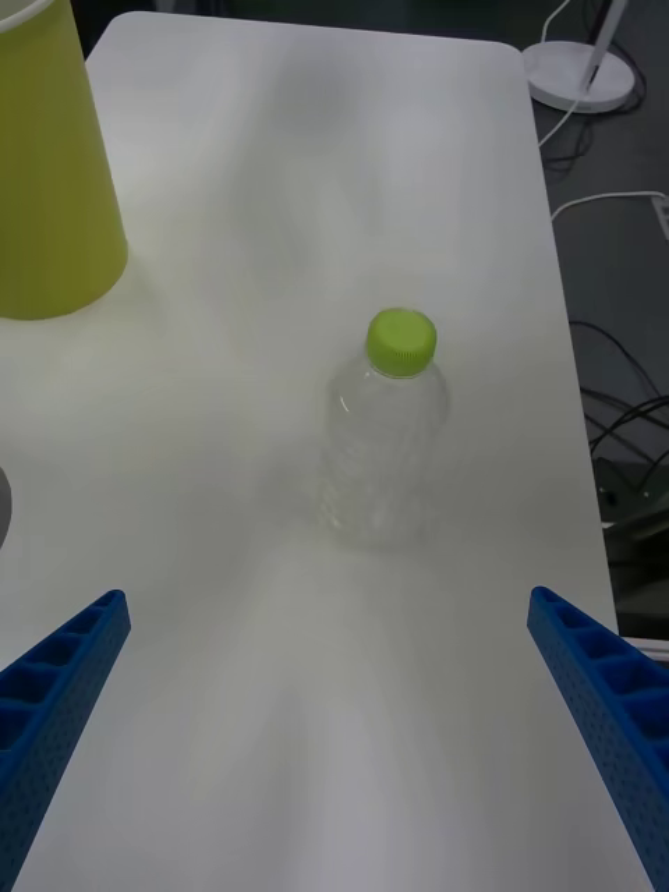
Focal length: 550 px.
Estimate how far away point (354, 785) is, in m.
0.330
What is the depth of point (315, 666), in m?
0.364
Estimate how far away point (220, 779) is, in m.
0.330
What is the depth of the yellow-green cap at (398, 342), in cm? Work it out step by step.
Physical span ≈ 3.0 cm
Endpoints: (367, 342), (435, 342)
Span in the image = 435 - 367 = 68 px
Depth = focal length × physical span / span in the image = 550 × 3.0 / 68 = 24.3 cm
